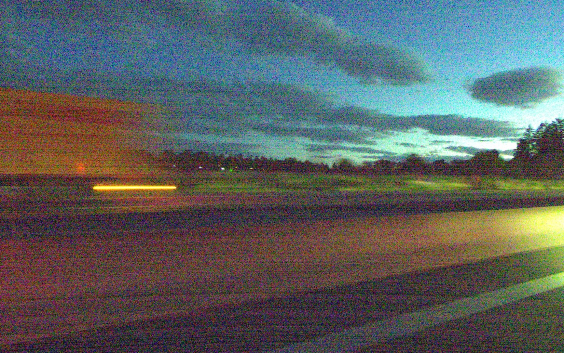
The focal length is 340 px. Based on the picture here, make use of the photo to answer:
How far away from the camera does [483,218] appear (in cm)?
617

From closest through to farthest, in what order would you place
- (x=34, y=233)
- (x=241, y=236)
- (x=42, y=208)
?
(x=241, y=236)
(x=34, y=233)
(x=42, y=208)

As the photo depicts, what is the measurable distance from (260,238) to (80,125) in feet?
38.8

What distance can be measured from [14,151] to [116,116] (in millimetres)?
3452

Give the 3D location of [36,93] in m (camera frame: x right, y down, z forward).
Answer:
(-8.76, -2.84, 12.32)

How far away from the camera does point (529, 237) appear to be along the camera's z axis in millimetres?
6666

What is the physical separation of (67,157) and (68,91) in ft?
7.61

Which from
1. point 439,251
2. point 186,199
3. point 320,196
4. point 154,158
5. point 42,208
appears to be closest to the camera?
point 439,251

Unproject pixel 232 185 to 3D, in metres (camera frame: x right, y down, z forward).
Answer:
(-3.68, 0.64, 25.37)

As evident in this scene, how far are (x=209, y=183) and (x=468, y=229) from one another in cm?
2132

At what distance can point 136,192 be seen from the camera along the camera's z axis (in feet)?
47.5

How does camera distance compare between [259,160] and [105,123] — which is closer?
[105,123]

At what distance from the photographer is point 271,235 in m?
4.11

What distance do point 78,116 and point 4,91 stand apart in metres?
2.23

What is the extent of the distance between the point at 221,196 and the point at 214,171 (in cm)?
839

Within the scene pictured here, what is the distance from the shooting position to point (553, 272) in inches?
202

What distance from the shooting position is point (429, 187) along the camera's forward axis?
32874 millimetres

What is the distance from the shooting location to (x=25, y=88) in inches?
478

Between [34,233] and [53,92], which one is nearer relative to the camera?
[34,233]

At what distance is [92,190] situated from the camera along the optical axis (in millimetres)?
13282

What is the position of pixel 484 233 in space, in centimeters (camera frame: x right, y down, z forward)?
(376, 102, 612)

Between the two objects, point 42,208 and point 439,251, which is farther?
point 42,208

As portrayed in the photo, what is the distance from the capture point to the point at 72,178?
13.4 meters
